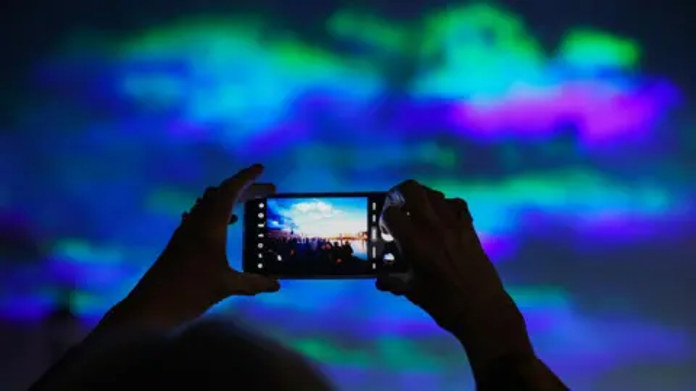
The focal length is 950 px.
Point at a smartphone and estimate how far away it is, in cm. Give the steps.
Pixel: (318, 236)
Opposite edges: (244, 233), (393, 241)
Size in the image = √((393 − 244)² + (241 − 233)²) = 149 px
Actual size ≈ 14.3 cm
Depth = focal length × actual size / size in the image = 950 × 14.3 / 149 = 91.2 cm
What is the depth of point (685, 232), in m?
1.062
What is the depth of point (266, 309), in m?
1.043
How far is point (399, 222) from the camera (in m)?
0.655
